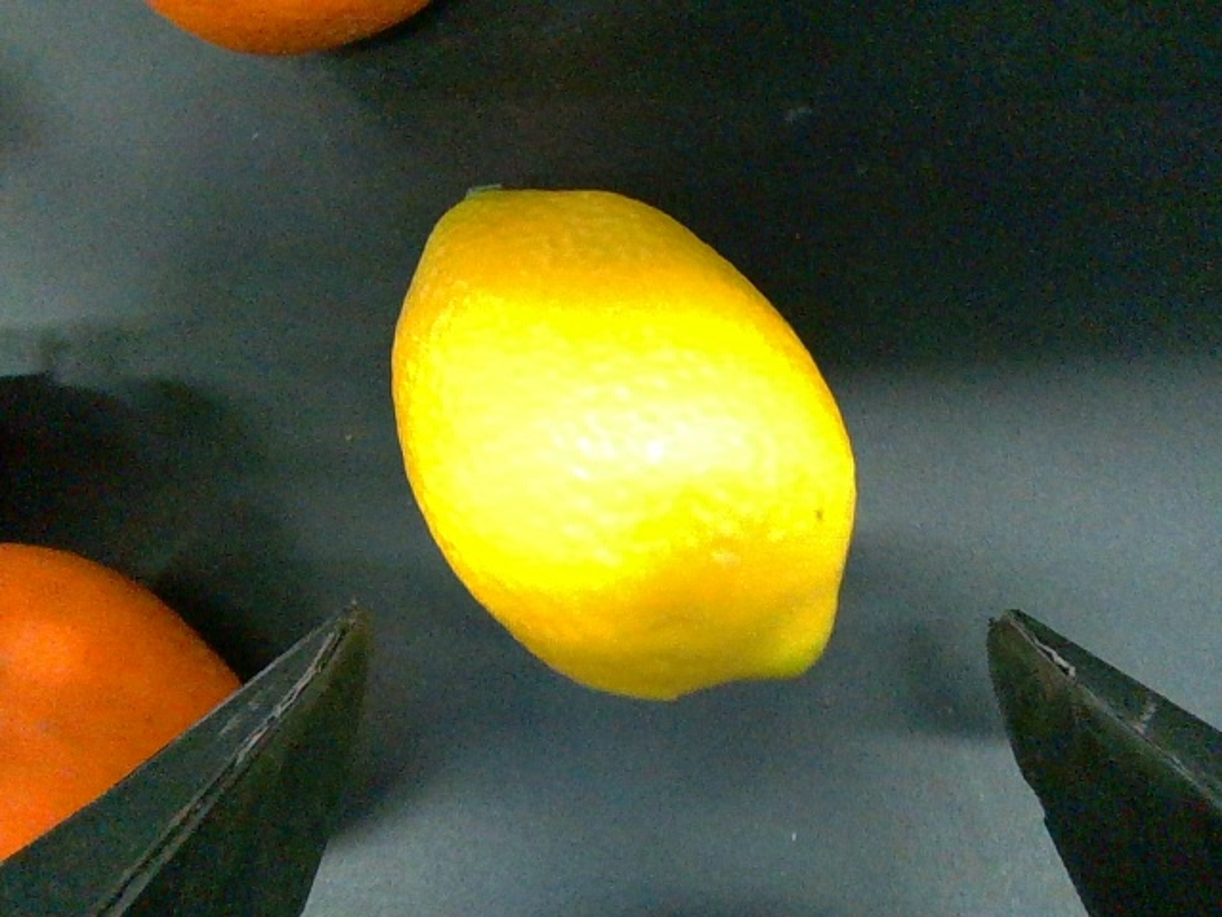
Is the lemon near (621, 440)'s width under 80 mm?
yes

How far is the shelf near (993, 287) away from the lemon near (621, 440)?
about 88 mm

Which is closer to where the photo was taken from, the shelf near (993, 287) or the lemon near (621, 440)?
the lemon

